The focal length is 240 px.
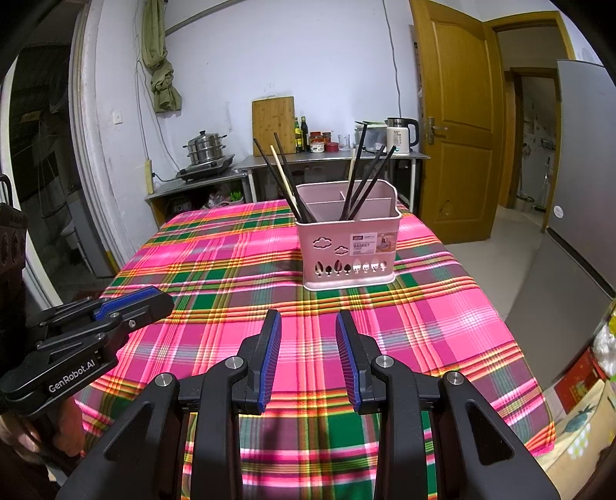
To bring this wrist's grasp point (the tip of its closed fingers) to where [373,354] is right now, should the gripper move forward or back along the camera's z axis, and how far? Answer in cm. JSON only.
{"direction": "back", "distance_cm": 4.3}

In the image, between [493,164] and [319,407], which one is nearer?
[319,407]

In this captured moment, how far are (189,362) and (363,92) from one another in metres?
1.885

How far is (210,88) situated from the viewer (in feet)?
4.421

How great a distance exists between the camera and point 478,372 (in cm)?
20.0

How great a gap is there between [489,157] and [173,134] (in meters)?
2.515

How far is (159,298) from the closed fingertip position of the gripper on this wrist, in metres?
0.105

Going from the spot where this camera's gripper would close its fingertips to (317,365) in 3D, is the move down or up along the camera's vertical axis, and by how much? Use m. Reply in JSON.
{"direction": "down", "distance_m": 0.086}

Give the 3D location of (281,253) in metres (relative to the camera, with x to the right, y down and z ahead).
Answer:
(-0.050, -0.011, 0.461)

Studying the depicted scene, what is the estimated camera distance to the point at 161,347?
0.928ft

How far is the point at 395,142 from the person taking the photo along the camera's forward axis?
1.218m

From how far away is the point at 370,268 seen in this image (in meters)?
0.349

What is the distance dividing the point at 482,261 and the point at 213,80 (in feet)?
8.180

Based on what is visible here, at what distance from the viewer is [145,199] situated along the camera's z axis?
1273 mm

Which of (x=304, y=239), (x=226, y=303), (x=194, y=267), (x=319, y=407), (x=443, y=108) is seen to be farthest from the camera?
(x=443, y=108)

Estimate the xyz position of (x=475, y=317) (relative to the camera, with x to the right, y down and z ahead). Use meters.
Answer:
(0.241, 0.084, 0.268)

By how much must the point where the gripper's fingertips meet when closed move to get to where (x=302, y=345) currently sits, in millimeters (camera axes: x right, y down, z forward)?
(-7, 71, 149)

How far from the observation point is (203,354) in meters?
0.274

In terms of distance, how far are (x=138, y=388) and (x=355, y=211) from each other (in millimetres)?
389

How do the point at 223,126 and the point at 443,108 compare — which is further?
the point at 223,126

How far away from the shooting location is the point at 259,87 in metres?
1.384

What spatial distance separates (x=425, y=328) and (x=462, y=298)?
0.092m

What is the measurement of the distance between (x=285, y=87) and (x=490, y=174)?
67.72 inches

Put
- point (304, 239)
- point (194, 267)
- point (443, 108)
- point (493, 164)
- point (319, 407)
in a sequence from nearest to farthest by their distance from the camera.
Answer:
1. point (319, 407)
2. point (304, 239)
3. point (194, 267)
4. point (443, 108)
5. point (493, 164)

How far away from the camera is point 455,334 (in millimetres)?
255

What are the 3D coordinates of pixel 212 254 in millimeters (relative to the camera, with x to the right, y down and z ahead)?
(-203, -9, 484)

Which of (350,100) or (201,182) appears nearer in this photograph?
(201,182)
